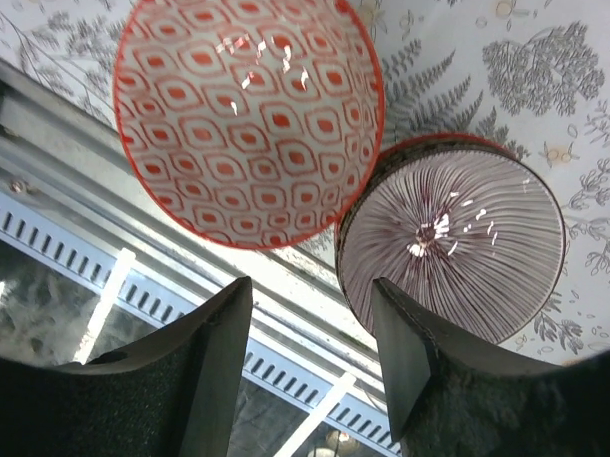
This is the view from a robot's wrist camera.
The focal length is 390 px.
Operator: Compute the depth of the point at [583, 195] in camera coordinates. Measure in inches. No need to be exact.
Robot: 10
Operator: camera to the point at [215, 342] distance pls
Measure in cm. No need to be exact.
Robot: 10
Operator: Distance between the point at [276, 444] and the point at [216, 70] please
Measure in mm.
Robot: 329
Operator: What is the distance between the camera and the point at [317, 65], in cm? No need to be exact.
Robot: 19
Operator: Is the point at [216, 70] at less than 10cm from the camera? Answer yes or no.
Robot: No.
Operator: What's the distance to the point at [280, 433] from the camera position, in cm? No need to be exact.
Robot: 36
